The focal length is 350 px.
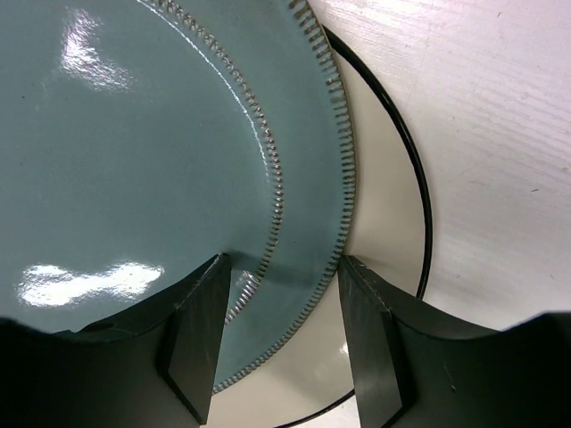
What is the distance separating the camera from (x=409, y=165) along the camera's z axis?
0.425ft

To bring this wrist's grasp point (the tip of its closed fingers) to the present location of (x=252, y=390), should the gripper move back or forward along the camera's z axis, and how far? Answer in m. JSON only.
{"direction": "forward", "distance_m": 0.032}

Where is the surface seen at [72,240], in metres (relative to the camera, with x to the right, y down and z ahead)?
(-0.093, 0.012, 0.154)

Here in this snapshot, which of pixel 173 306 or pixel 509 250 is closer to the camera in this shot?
pixel 173 306

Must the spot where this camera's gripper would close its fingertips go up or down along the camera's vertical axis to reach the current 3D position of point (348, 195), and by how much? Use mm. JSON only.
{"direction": "up", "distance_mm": 27}

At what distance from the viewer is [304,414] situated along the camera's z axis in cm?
18.4

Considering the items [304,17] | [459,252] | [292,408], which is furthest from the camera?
[292,408]

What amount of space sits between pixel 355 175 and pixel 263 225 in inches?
1.61

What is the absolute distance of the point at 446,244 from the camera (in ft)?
0.451

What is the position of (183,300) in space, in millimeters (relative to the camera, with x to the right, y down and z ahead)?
(-26, 24, 93)

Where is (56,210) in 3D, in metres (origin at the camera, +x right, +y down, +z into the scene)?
(-0.097, -0.001, 0.150)

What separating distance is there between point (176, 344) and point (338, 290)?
0.281ft

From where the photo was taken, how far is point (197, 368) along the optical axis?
0.099 metres

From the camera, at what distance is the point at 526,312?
13.7cm

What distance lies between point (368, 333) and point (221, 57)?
102 mm

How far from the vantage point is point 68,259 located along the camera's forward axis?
15.8cm

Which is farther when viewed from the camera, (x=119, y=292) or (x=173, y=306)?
(x=119, y=292)

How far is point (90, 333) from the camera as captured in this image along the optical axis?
0.218 ft

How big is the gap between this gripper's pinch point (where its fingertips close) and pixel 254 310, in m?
0.028

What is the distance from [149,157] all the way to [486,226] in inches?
5.19

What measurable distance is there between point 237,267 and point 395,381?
91mm

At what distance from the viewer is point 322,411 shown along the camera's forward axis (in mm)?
182

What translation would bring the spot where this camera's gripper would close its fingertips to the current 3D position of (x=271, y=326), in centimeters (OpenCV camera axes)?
(-0.5, 3.1, 1.0)

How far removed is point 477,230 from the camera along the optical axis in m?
0.132

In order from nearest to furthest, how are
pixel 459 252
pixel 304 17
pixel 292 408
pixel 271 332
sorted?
1. pixel 304 17
2. pixel 459 252
3. pixel 271 332
4. pixel 292 408

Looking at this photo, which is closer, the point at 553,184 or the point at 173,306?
the point at 173,306

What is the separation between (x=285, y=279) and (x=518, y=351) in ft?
0.376
